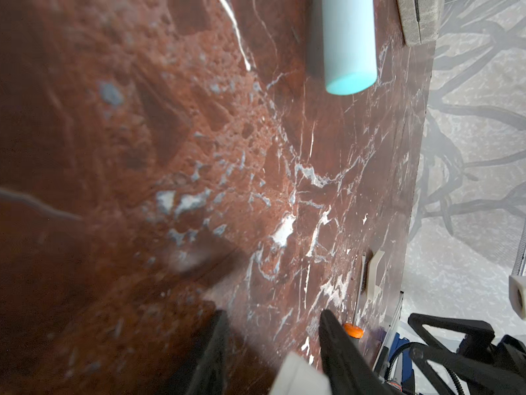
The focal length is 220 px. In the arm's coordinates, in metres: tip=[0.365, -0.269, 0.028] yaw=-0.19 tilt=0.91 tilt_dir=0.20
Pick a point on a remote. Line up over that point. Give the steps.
Remote: pixel (296, 376)
Where the gripper would land: (240, 306)
Error right in the picture ≈ -0.003 m
Error up in the picture ≈ -0.011 m
Picture right, in the arm's axes = (cos(yaw), sin(yaw)) = (cos(-0.19), sin(-0.19)) = (0.982, -0.189)
Picture up, in the arm's axes = (-sin(yaw), cos(yaw)) = (0.189, 0.982)
Move = error right × picture right + error up × picture up = -0.003 × (0.982, -0.189) + (-0.011) × (0.189, 0.982) = (-0.005, -0.010) m
Goal = tip + move = (0.365, -0.269) + (-0.005, -0.010) = (0.360, -0.279) m
Distance to move = √((-0.005)² + (-0.010)²) = 0.011 m
Lined up to begin with (within 0.02 m)? 0.011 < 0.02, so yes
